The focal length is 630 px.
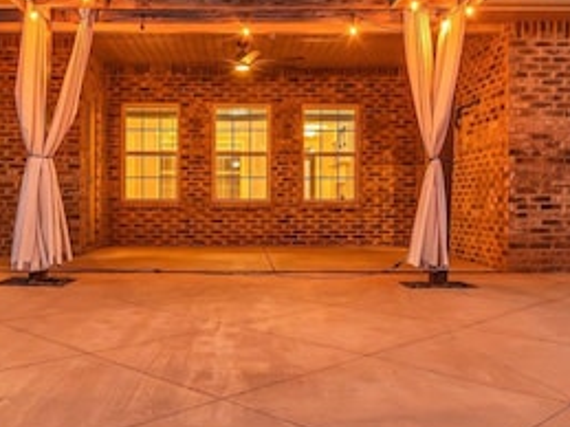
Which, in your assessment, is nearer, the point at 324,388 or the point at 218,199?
the point at 324,388

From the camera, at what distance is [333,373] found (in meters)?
3.47

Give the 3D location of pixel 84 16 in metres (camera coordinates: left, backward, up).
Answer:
(2.08, -6.30, 2.04)

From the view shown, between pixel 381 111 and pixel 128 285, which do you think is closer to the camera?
pixel 128 285

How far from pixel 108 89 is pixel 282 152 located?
320 cm

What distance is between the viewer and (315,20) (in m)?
6.78

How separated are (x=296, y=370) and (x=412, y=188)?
8.02 metres

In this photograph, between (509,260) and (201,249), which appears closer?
(509,260)

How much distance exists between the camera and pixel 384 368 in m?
3.56

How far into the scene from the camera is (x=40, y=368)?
3.38 meters

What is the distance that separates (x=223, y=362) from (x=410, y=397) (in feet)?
3.59

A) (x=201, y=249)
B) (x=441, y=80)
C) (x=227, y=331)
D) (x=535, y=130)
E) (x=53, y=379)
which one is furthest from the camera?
(x=201, y=249)

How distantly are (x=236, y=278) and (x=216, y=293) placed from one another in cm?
103

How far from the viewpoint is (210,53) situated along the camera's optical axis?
987cm

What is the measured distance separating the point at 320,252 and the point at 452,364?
6.29 meters

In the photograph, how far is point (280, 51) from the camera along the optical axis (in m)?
9.78

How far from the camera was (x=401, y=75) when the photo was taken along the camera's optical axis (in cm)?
1098

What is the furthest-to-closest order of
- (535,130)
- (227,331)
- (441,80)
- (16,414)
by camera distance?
(535,130)
(441,80)
(227,331)
(16,414)

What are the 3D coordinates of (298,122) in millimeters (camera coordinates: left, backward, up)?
(-196, -10988, 1608)

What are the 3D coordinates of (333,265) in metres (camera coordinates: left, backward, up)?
(-0.58, -8.07, -0.64)

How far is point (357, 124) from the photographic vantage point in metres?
11.0

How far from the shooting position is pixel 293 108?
36.0 feet

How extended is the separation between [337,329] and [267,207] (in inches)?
257
